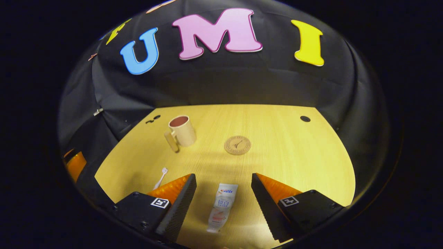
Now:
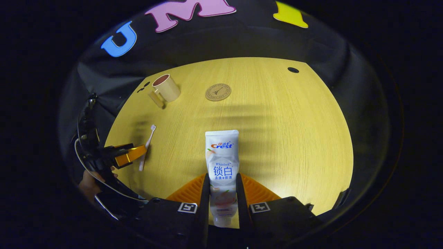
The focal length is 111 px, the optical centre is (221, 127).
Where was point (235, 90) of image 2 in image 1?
[254, 143]
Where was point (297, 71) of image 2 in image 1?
[309, 119]
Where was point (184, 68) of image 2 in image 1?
[199, 109]
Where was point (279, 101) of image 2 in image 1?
[296, 155]
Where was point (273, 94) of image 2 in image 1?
[290, 149]
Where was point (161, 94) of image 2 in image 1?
[177, 137]
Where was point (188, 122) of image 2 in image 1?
[206, 174]
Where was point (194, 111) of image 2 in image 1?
[213, 163]
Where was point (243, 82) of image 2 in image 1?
[261, 135]
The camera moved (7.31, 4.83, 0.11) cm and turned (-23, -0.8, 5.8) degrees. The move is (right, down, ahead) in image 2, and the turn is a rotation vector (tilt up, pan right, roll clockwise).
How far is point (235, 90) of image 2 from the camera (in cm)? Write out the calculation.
Match in image 1: (254, 143)
Lens distortion: too large to triangulate
Estimated depth ≈ 36.6 cm
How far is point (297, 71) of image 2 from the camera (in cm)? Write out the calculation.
Match in image 1: (309, 119)
Lens distortion: too large to triangulate
Estimated depth ≈ 36.2 cm
